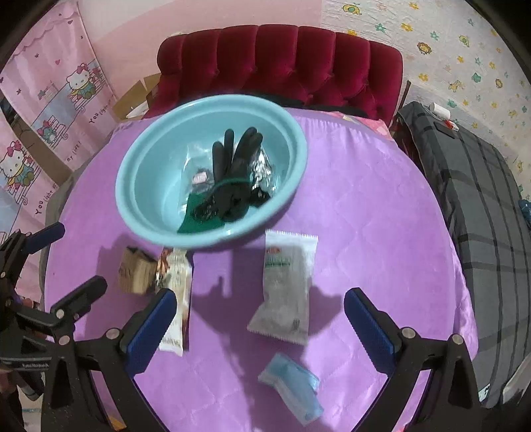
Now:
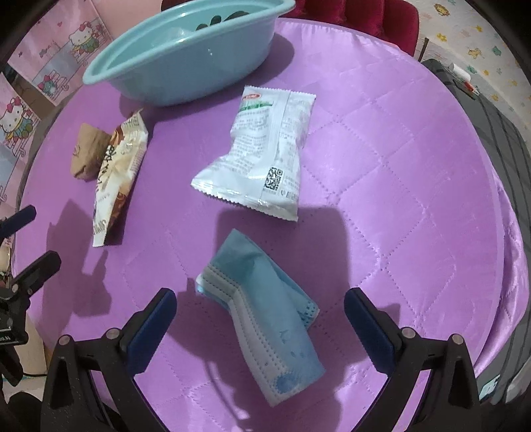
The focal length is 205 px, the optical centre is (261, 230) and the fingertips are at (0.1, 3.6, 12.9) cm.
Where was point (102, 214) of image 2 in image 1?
[175, 336]
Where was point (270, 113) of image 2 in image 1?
[289, 272]
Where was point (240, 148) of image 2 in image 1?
[273, 302]
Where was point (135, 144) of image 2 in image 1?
[183, 276]
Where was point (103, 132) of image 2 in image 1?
[149, 262]
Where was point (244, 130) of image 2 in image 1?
[273, 286]
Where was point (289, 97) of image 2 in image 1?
[300, 250]
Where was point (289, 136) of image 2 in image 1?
[303, 293]
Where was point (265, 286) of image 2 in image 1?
[293, 376]
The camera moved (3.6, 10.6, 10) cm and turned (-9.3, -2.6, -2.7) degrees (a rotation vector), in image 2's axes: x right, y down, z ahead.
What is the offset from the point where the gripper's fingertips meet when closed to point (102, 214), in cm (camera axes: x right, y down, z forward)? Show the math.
Match in image 1: (175, 336)
Lens distortion: too large to triangulate
Depth by eye ≈ 14.4 cm
Right of the camera ≈ -14.5 cm
Down from the camera ≈ -1.4 cm
Offset = (right, down, depth) − fingertips = (-14.5, -1.4, 14.4) − (0.1, 3.6, 12.9) = (-14.6, -5.0, 1.5) cm
Is that point where the fingertips would close? no
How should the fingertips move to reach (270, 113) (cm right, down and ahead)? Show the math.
Match in image 1: (289, 272)
Lens distortion: too large to triangulate
Depth by eye ≈ 14.2 cm
Right of the camera ≈ 0.7 cm
Down from the camera ≈ -9.2 cm
Offset = (right, down, depth) − fingertips = (0.7, -9.2, 14.2) − (0.1, 3.6, 12.9) = (0.6, -12.8, 1.3) cm
Is that point where the fingertips would close? no
